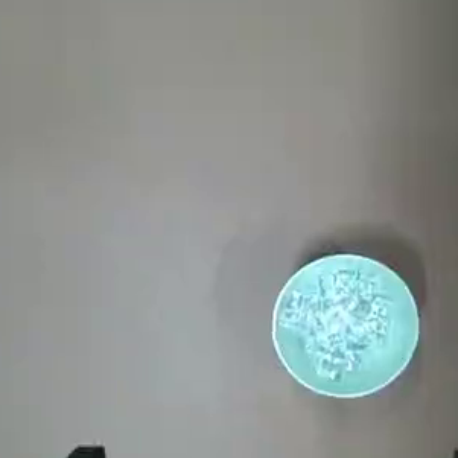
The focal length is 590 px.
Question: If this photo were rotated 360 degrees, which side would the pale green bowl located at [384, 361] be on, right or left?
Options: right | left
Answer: right

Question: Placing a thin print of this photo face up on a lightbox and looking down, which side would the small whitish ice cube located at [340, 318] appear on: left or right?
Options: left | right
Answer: right

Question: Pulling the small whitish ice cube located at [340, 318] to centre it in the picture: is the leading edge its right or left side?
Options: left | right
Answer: left

